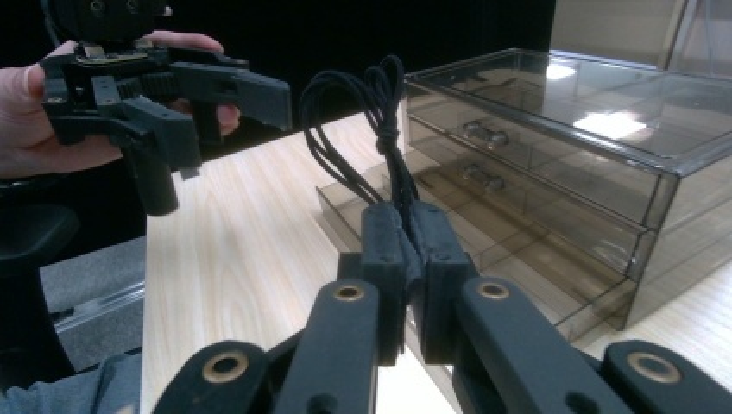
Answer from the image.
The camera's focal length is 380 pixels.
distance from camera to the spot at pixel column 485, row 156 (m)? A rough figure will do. 0.27 m, roughly.
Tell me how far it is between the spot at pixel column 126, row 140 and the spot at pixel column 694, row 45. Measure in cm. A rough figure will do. Looks like 225 cm.
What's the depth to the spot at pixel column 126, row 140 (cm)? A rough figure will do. It's roughly 18 cm from the lens.
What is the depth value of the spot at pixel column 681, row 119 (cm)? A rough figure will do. It's 20 cm away.
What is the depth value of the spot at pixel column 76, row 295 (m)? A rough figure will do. Estimated at 1.35 m.
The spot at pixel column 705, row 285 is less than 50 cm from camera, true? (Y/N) Y
